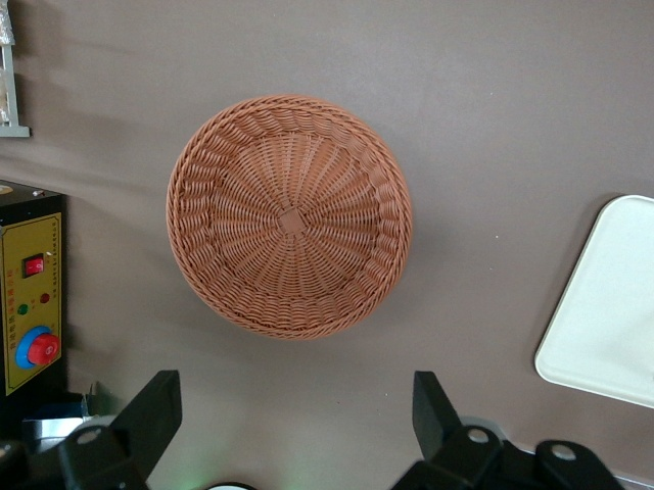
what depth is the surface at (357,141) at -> approximately 44.6 centimeters
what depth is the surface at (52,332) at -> approximately 56.1 centimeters
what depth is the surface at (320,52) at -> approximately 46.1 centimeters
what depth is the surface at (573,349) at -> approximately 53.2 centimeters
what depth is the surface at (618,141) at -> approximately 45.7 centimeters
